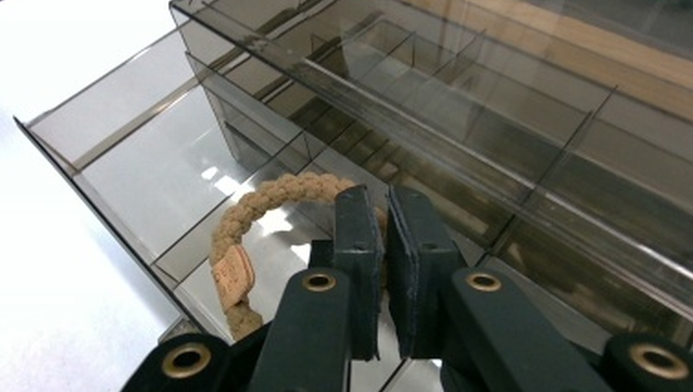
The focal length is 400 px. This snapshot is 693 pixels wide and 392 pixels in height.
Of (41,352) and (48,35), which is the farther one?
(48,35)

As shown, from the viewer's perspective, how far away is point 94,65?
0.310 metres

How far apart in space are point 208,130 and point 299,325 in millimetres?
228

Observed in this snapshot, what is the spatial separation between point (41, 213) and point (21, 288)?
48mm

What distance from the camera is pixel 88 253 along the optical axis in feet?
0.709

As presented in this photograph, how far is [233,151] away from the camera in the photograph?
23.9 centimetres

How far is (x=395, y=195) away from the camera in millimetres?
101

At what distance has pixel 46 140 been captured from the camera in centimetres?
14.0

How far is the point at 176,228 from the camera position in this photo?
223 mm

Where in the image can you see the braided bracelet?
[272,200]

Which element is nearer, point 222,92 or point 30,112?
point 222,92

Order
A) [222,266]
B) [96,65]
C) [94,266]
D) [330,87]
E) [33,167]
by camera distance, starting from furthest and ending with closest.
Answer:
[96,65] > [33,167] > [94,266] > [330,87] > [222,266]

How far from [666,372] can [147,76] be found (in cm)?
17.9

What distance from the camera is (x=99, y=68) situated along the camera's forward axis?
12.06 inches

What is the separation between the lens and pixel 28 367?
0.184 metres

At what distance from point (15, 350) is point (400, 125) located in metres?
0.212

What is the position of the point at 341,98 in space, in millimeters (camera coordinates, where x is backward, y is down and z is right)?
(-120, -30, -1)

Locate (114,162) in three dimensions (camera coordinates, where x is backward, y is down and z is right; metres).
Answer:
(-0.252, -0.022, -0.149)
